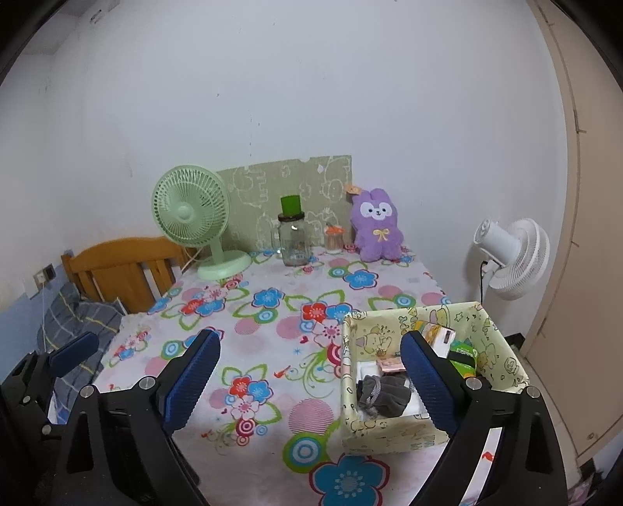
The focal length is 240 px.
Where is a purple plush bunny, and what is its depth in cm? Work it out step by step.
Position in the image: (377, 225)
Edges: (355, 229), (397, 222)
Apparent span = sqrt((397 - 355)**2 + (229 - 222)**2) = 43 px
True span ~ 11.9 cm
Depth = focal length * true span / apparent span = 240 * 11.9 / 43 = 66.4 cm
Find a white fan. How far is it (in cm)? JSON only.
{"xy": [510, 259], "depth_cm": 56.0}
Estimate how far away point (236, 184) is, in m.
0.70
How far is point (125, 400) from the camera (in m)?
0.07
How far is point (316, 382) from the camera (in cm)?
31.3
